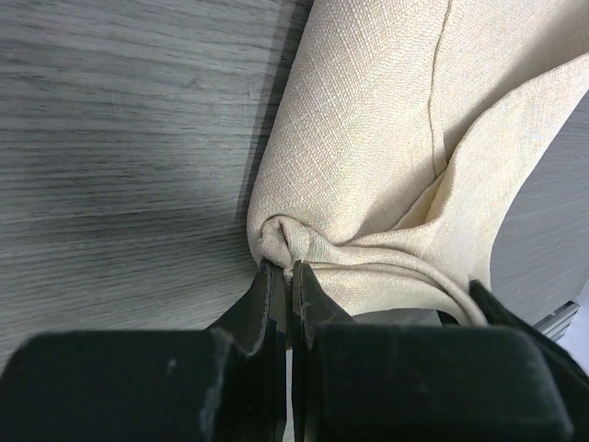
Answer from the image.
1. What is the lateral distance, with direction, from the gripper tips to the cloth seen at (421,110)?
6.4 centimeters right
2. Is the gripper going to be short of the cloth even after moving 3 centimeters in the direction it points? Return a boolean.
True
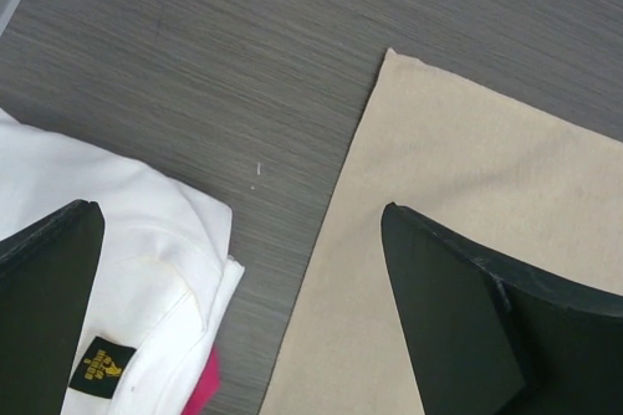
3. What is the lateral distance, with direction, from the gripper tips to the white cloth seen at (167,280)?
5.6 centimeters left
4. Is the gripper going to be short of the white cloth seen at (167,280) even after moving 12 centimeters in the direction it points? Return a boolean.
False
